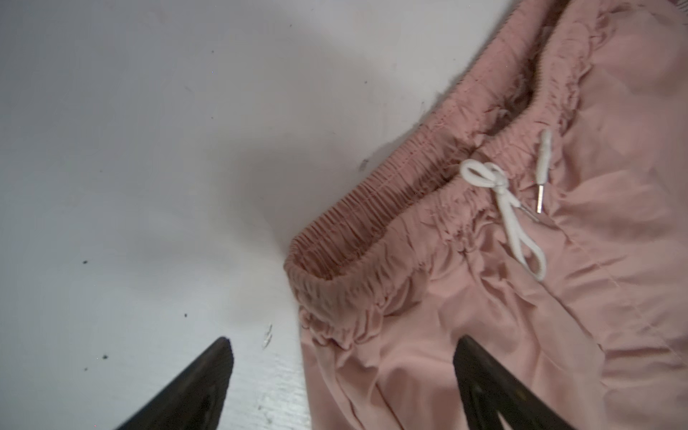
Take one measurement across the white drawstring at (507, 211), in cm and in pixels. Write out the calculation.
Real span ~ 8.4 cm
Edge pixels: (473, 159), (545, 269)
Span in pixels = sqrt((545 - 473)**2 + (269 - 159)**2) = 131 px
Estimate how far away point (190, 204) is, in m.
0.123
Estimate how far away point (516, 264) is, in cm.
15.0
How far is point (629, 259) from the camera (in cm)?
16.4
